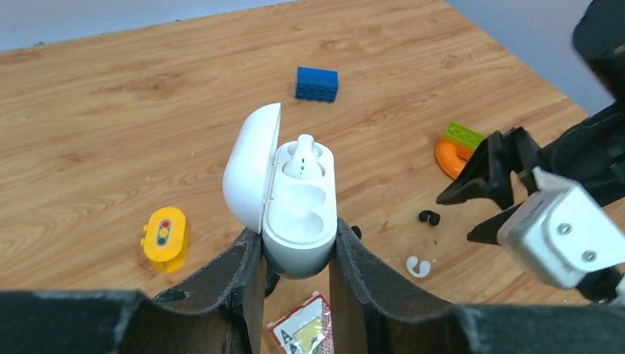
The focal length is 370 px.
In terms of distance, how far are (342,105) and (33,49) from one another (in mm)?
481

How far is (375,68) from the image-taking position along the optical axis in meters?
0.657

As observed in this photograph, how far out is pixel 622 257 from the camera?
0.192 meters

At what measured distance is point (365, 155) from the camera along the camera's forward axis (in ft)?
1.740

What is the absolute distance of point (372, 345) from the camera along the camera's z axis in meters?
0.061

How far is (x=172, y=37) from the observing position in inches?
24.20

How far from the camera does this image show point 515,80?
2.334ft

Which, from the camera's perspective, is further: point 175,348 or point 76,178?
point 76,178

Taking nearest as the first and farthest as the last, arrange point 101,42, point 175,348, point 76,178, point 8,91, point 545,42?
point 175,348, point 76,178, point 8,91, point 101,42, point 545,42

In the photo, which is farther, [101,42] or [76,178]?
[101,42]

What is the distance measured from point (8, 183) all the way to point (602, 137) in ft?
1.869

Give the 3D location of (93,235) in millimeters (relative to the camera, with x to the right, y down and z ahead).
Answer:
(-242, 64, 394)

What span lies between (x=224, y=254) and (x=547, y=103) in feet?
2.481

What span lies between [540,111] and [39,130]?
0.792 m

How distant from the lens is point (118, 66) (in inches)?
21.78

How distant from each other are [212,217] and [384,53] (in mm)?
454

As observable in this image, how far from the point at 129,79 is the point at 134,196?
213mm

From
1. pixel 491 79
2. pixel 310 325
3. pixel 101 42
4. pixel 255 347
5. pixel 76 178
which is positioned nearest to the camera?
pixel 255 347

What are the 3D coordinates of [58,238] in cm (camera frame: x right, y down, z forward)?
(-27.6, 6.7, 38.5)

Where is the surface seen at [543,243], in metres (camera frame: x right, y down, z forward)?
(0.122, 0.035, 0.195)

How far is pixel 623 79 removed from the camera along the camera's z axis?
0.651ft

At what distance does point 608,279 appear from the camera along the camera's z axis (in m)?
0.198

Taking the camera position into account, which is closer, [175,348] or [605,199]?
[175,348]
